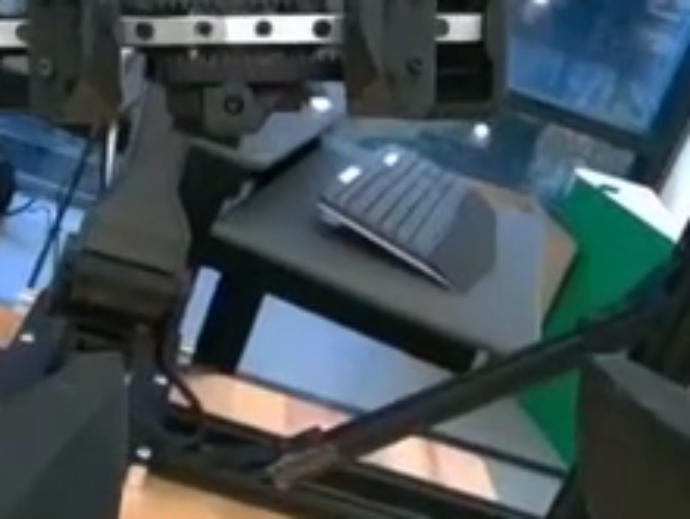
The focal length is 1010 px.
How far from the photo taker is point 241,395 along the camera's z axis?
84.0 cm

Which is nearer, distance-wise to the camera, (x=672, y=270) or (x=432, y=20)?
(x=432, y=20)

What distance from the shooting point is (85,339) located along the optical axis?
2.196 feet

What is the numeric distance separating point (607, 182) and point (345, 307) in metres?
2.791

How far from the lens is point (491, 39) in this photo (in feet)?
1.203

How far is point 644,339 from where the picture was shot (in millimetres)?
696

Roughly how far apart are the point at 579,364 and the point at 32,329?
400 mm

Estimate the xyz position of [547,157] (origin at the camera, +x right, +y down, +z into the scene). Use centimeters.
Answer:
(73.4, -37.5, 377.9)

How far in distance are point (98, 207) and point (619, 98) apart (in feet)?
10.902

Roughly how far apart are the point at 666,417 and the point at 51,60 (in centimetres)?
29.0

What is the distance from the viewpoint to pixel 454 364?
1035 mm

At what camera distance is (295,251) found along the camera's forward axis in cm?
105.8

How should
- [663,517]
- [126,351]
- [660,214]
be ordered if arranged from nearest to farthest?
[663,517], [126,351], [660,214]

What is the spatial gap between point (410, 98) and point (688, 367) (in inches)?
17.06

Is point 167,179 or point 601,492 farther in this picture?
point 167,179

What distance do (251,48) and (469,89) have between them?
0.266ft

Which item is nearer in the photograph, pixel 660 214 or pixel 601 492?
pixel 601 492

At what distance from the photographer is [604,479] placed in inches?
3.85

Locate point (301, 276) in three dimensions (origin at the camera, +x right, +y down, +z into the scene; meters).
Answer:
(-0.047, 0.017, 1.031)

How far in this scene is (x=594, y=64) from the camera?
368.6cm

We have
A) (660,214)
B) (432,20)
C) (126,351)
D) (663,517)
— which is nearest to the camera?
(663,517)

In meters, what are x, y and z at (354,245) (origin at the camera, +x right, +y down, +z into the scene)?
(0.007, -0.016, 1.134)

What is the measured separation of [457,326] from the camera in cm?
103.6
